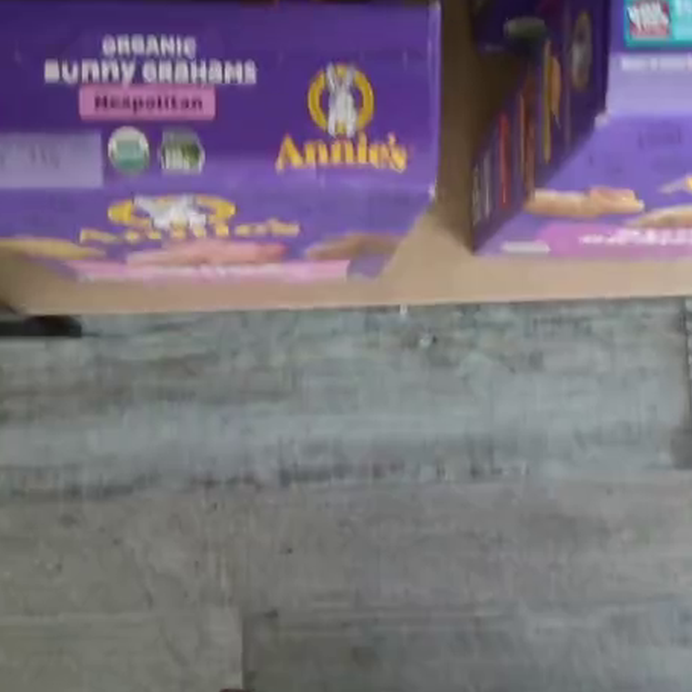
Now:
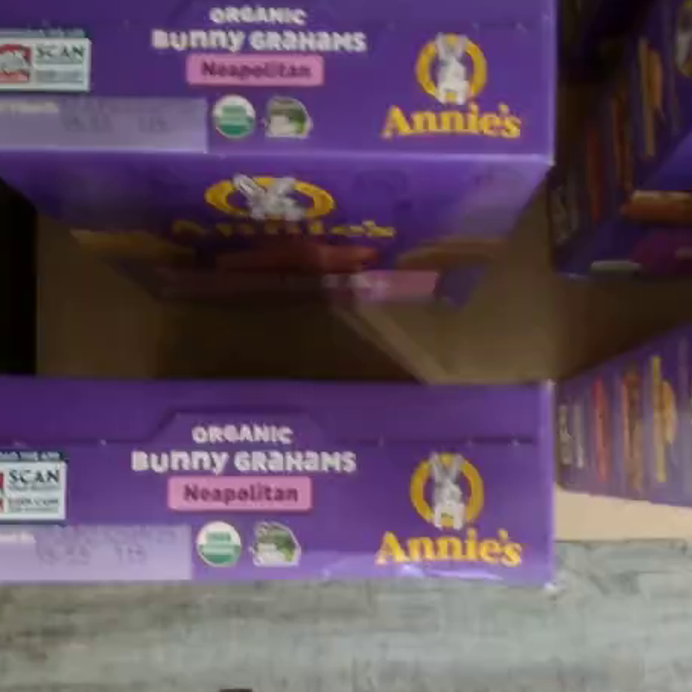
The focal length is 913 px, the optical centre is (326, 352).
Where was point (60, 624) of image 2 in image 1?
out of view
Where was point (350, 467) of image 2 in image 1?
[250, 85]
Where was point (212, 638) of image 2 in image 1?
[144, 420]
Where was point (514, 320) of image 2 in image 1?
hidden
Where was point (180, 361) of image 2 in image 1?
hidden
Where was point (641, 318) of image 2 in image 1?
hidden
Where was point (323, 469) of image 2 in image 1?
[224, 86]
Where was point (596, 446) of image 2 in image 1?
[498, 182]
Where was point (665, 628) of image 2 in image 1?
[568, 403]
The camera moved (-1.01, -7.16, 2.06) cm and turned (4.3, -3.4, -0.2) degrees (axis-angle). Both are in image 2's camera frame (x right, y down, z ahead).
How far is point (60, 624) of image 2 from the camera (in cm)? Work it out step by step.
In image 1: out of view, so can't triangulate
Estimated depth ≈ 47.2 cm
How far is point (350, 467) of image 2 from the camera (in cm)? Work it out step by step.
In image 1: (250, 85)
Lens distortion: small
Without the rotation = (250, 85) rotated by (-4.3, 3.4, 0.2) degrees = (306, 158)
Parallax in y = 158 − 467 = -309 px
Pixels from centre = 158 − 352 = -194 px
Depth = (focal length × move down − pixels from centre × move ahead) ÷ parallax = (913 × (-7.16) − (-194) × 2.06) ÷ (-309) = (-6537.08 − (-399.64)) ÷ (-309) = -6137.44 ÷ (-309) = 19.9 cm
